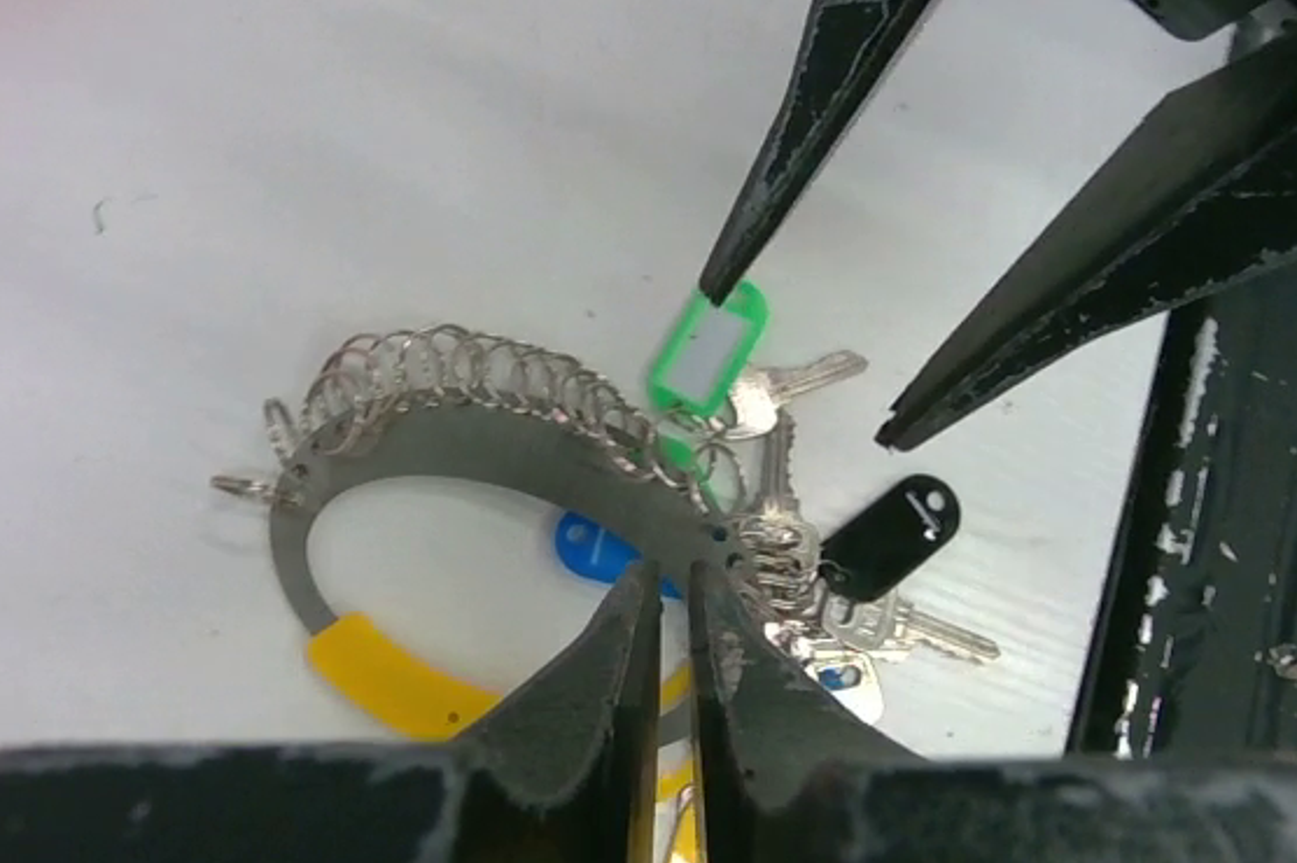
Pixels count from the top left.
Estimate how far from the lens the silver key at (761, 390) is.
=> Somewhere near 26.5 centimeters.
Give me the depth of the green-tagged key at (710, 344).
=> Somewhere near 26.5 centimeters.
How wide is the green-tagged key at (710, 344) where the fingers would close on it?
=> Somewhere near 2.2 centimeters.
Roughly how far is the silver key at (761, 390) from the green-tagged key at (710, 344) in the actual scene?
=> Estimated: 2.0 centimeters.
